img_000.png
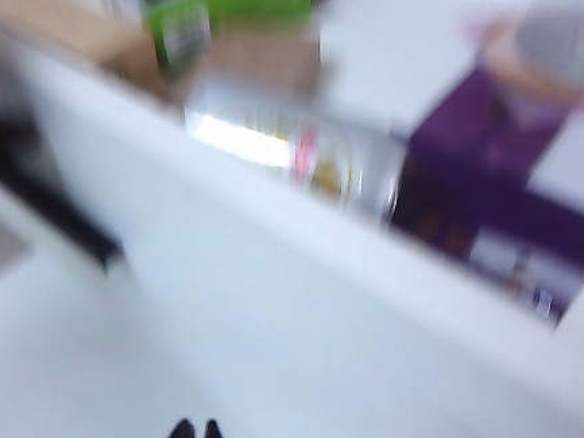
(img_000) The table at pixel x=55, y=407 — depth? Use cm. 48.0 cm
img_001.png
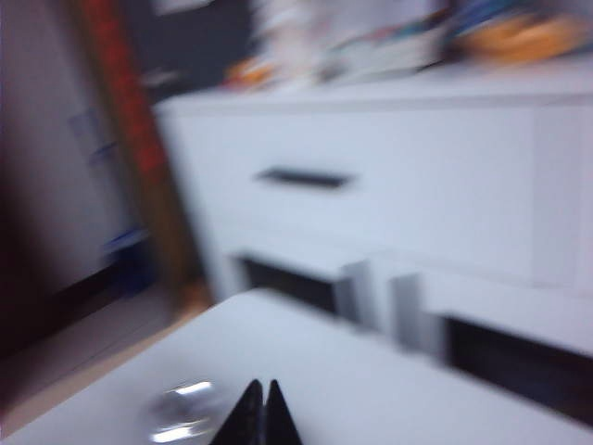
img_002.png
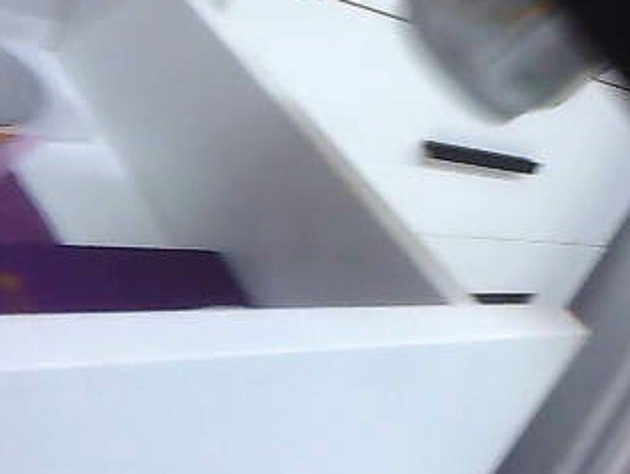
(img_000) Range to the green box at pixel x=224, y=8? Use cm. 48.3 cm
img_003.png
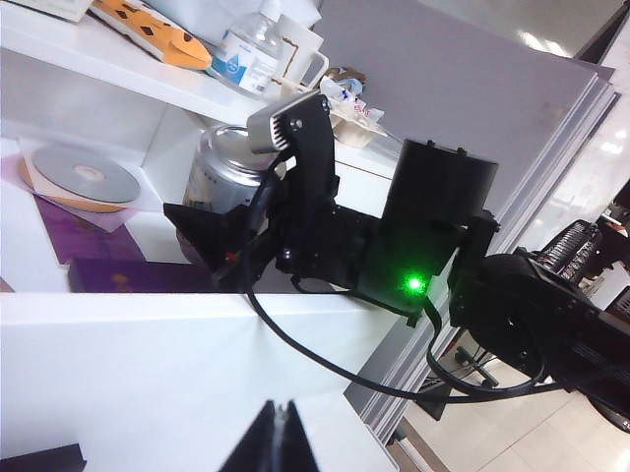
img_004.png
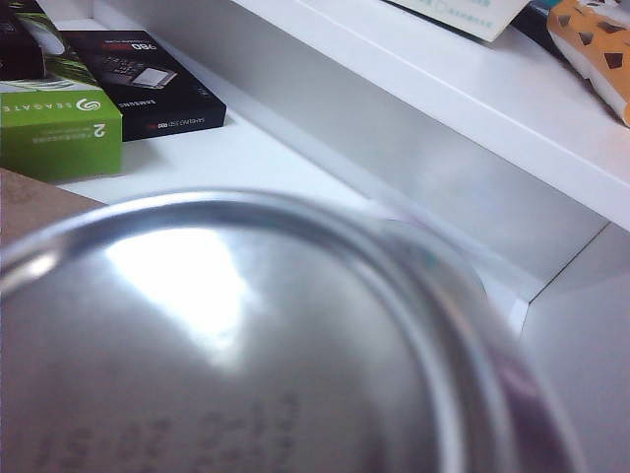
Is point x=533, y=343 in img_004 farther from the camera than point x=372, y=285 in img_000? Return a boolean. True
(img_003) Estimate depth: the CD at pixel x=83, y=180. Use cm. 52.0 cm
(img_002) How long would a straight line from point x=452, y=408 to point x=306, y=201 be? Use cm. 14.8 cm
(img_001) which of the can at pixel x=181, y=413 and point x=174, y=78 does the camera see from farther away Point x=174, y=78
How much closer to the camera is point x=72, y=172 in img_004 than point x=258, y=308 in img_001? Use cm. 37.6 cm
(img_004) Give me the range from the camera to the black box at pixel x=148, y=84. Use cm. 38.1 cm
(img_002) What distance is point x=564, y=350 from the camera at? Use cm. 35.8 cm
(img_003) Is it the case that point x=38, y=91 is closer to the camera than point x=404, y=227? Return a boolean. False
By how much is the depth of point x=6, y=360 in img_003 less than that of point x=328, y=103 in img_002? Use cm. 49.2 cm
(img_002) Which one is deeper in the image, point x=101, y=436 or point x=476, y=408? Point x=476, y=408
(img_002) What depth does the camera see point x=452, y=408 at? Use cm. 33.7 cm
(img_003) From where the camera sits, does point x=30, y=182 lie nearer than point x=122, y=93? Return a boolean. True
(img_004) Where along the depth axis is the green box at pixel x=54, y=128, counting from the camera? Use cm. 26.8 cm
